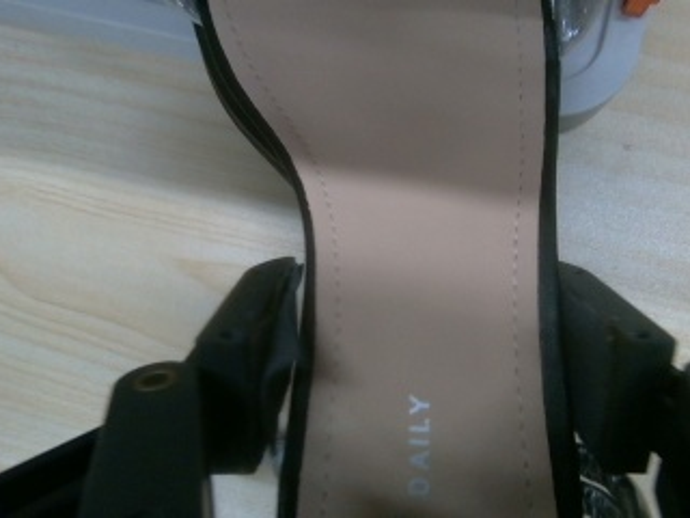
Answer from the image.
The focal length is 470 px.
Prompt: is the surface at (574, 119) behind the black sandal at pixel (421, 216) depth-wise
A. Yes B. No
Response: A. Yes

